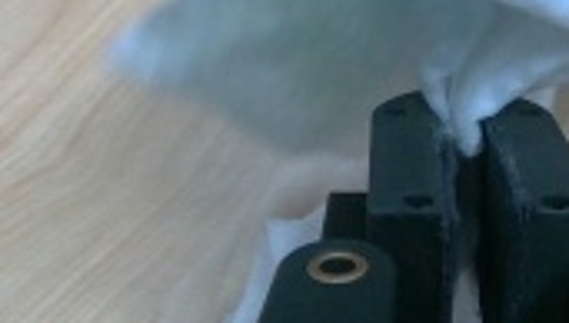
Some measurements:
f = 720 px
What's the distance to the point at (x=138, y=4) from the camera position? Use meters. About 0.218 m.
distance camera the point at (x=311, y=181)
Use meters. The camera is 0.179 m from the point at (x=311, y=181).
What's the depth to the point at (x=14, y=258)? Use meters. I'd estimate 0.177 m.
